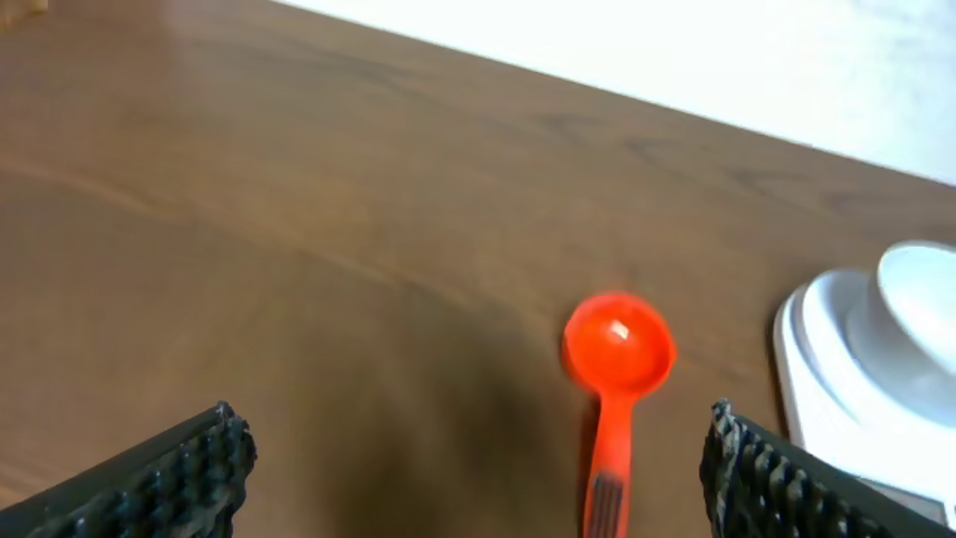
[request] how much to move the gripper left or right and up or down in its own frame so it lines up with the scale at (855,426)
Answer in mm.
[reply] Go 219 millimeters to the right and 134 millimeters down.
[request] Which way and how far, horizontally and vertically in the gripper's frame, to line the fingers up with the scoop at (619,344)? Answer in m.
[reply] The sideways and vertical offset from the gripper's axis to the scoop at (619,344) is 0.086 meters to the right and 0.103 meters down.
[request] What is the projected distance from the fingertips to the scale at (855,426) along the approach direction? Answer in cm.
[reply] 14.2 centimeters more.
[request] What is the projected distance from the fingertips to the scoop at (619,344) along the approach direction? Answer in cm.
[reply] Something like 18.1 centimeters.
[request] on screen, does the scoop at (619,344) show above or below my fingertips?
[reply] In the camera image, the scoop at (619,344) is above the fingertips.
